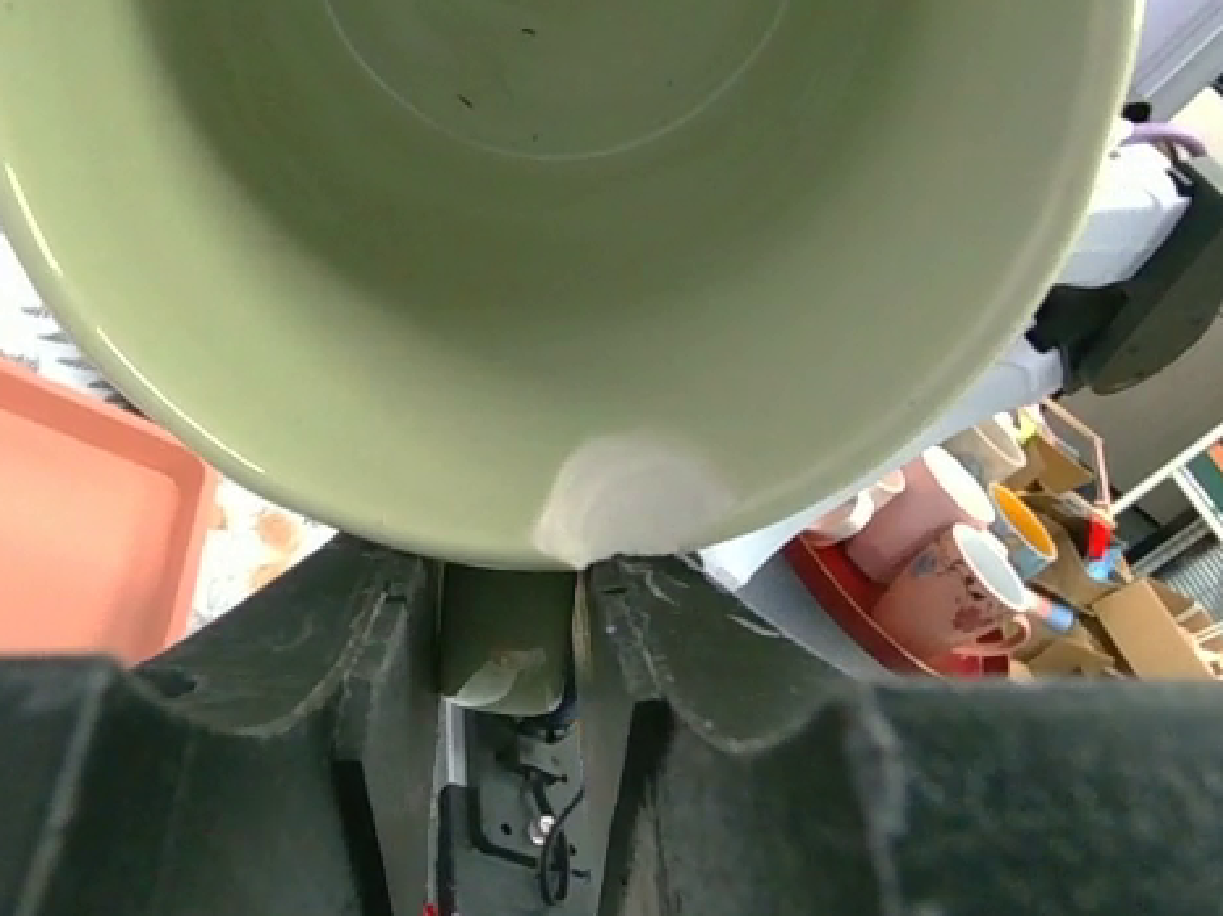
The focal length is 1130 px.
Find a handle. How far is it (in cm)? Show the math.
Position in the image: (623, 492)
Endpoints: (545, 505), (728, 484)
Apparent span = sqrt((728 - 545)**2 + (505 - 484)**2) = 184 px
True span ~ 1.9 cm
Distance from the camera = focal length * true span / apparent span = 1130 * 1.9 / 184 = 11.7 cm
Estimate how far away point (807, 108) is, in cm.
13.6
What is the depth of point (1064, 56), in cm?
9.7
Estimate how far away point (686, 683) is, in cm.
7.5
